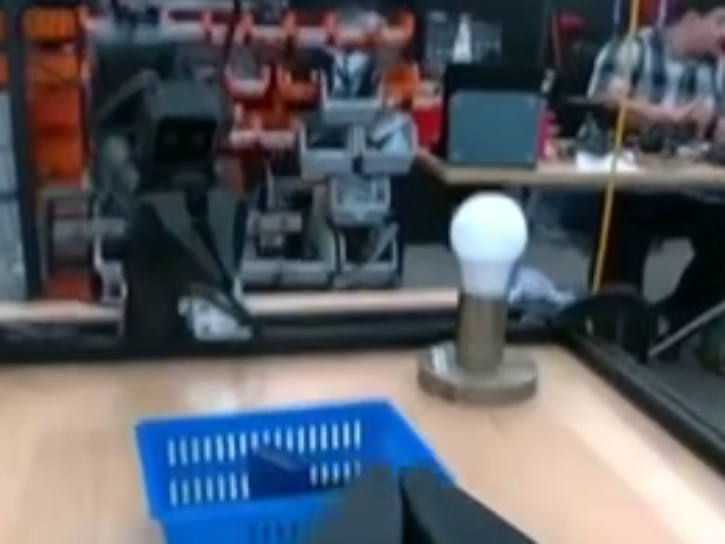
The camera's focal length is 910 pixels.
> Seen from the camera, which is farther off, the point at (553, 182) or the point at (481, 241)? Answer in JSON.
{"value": "point at (553, 182)"}
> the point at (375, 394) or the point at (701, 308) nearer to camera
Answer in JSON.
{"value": "point at (375, 394)"}
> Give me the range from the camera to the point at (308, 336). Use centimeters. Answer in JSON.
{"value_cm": 78}
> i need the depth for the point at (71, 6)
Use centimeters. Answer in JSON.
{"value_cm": 248}
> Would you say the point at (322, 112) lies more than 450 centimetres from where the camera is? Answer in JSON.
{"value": false}
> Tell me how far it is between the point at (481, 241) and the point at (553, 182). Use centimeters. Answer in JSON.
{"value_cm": 175}
